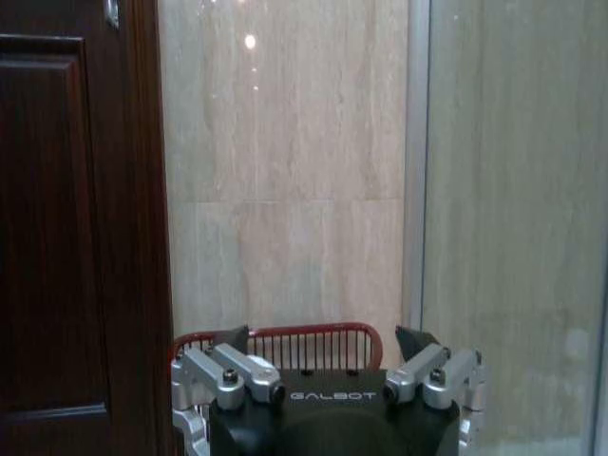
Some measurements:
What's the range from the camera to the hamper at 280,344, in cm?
62.2
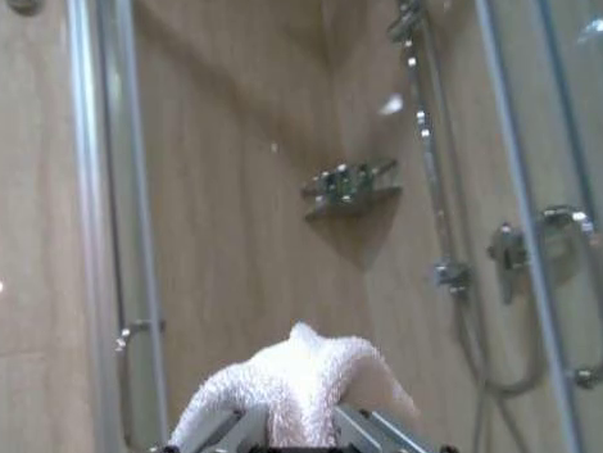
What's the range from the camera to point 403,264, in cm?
120.6
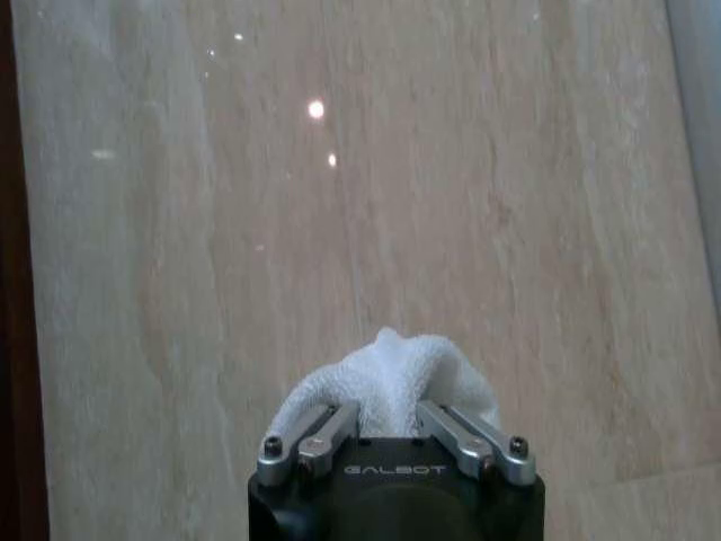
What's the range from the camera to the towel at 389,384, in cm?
16.2
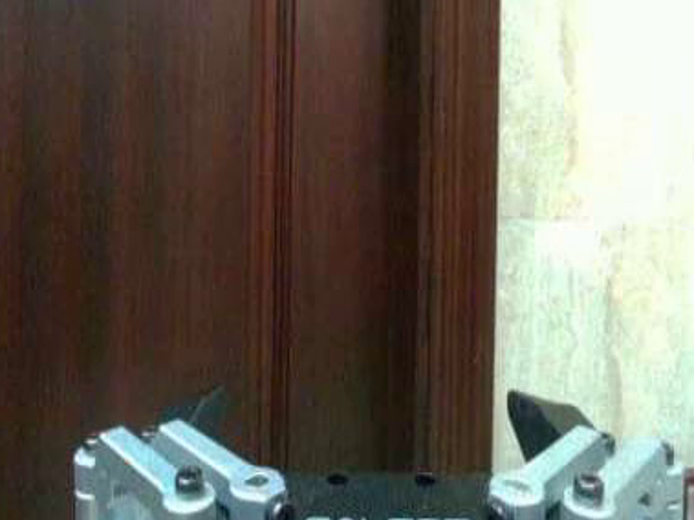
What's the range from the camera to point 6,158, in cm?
57.8
